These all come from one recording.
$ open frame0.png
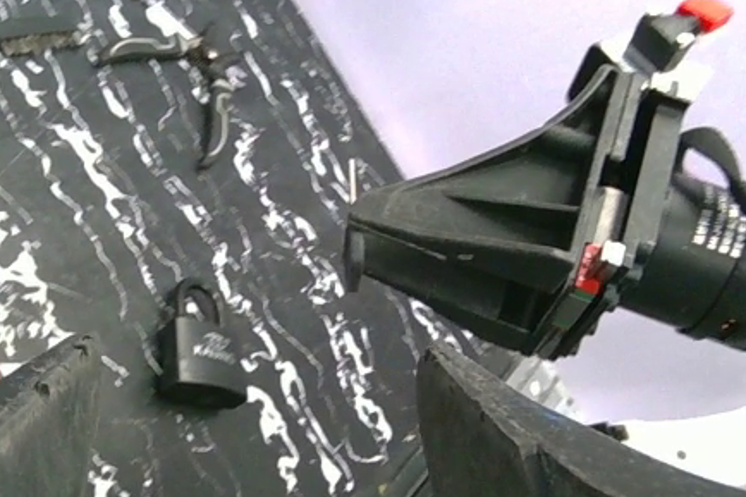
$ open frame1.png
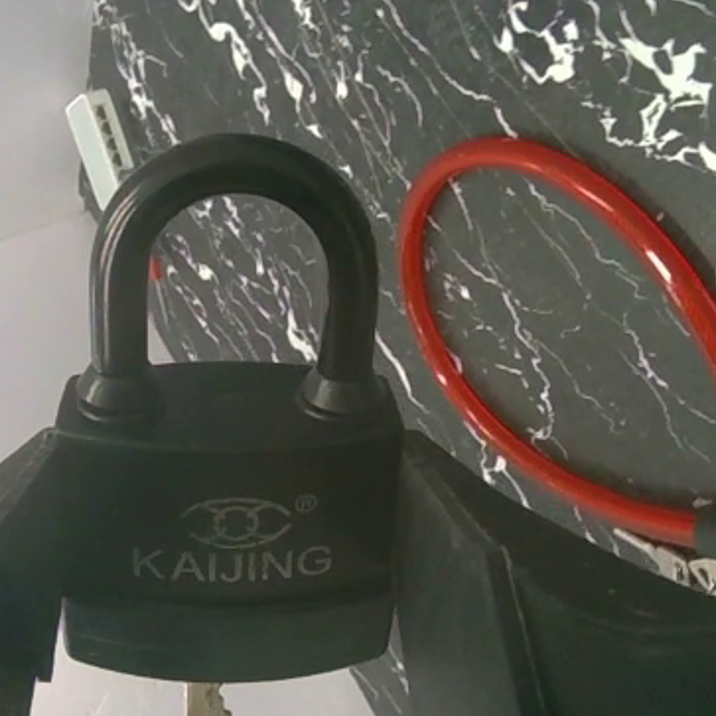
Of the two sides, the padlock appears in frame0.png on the left.
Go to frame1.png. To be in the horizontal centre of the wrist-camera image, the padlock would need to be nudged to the right.
